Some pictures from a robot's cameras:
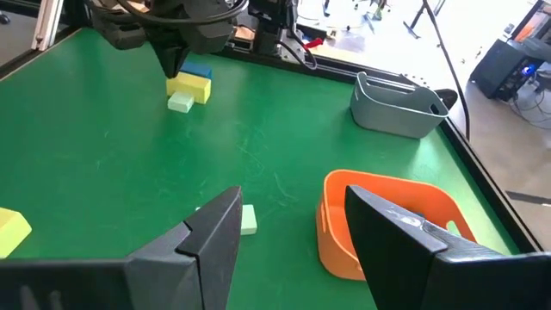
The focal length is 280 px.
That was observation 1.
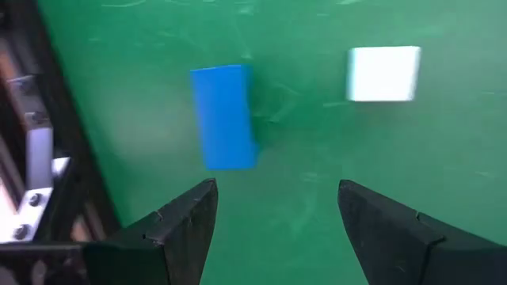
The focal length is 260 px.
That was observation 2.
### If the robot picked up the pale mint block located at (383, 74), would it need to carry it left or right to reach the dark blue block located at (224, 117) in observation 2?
left

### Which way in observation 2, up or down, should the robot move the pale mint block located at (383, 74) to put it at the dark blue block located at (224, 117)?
down

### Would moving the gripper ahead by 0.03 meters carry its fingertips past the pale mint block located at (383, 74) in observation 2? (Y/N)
N

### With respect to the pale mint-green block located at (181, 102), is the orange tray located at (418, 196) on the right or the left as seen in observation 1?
right

